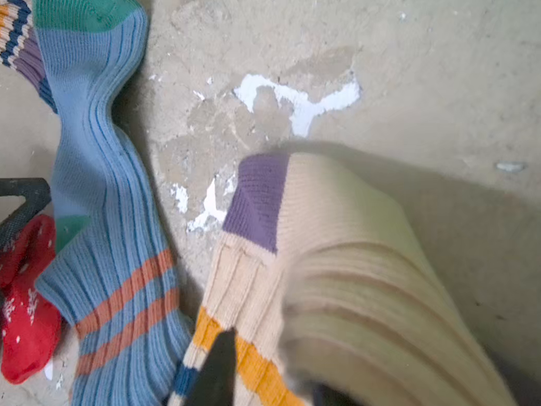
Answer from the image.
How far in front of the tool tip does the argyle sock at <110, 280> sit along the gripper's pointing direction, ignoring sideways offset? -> Around 72 millimeters.
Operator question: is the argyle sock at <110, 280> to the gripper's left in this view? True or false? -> True.
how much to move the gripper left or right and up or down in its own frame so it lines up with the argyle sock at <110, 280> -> Left: 84 millimeters; down: 50 millimeters.
